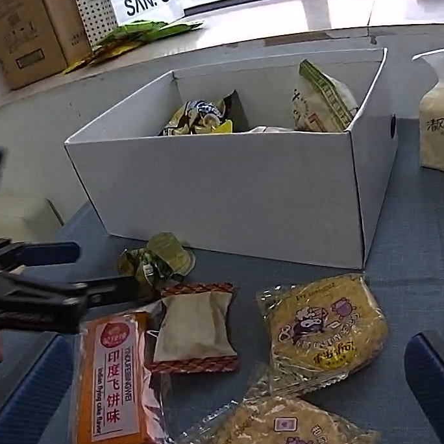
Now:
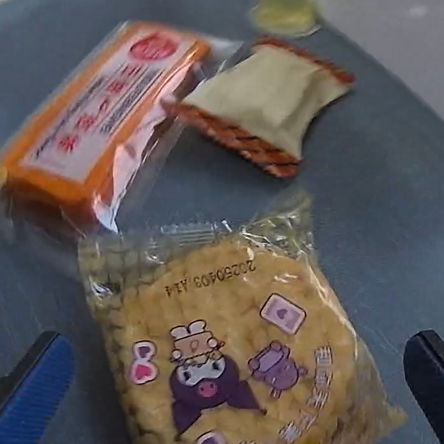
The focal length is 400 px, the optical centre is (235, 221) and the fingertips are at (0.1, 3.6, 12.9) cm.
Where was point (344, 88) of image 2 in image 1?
[229, 294]
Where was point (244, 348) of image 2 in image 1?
out of view
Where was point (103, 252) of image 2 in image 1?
out of view
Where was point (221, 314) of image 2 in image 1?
[256, 441]
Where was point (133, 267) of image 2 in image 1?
out of view
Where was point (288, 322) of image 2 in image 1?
[290, 426]
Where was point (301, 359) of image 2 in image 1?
[307, 438]
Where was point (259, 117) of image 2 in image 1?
[201, 347]
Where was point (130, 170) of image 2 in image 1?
[158, 410]
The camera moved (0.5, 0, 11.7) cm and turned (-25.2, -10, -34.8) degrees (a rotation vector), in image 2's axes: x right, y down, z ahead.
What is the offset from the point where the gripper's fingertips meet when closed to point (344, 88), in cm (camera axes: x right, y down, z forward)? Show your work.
In image 1: (229, 294)
Lens distortion: too large to triangulate
Estimated depth ≈ 19.9 cm
Right of the camera ≈ 5.8 cm
Down from the camera ≈ -7.1 cm
From the fingertips = (right, down, depth) − fingertips = (5.8, -7.1, 19.9) − (0.1, 3.6, 12.9) = (5.7, -10.7, 7.0) cm
Between the fingers? no
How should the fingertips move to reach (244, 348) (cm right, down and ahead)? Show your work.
In image 1: out of view, so can't triangulate
Estimated depth ≈ 11.9 cm
Right of the camera = (x − centre x) × depth / focal length = (244 − 235) × 11.9 / 400 = 0.3 cm
Down from the camera = (y − centre y) × depth / focal length = (348 − 221) × 11.9 / 400 = 3.8 cm
From the fingertips = (right, down, depth) − fingertips = (0.3, 3.8, 11.9) − (0.1, 3.6, 12.9) = (0.2, 0.2, -1.0) cm
Between the fingers? yes
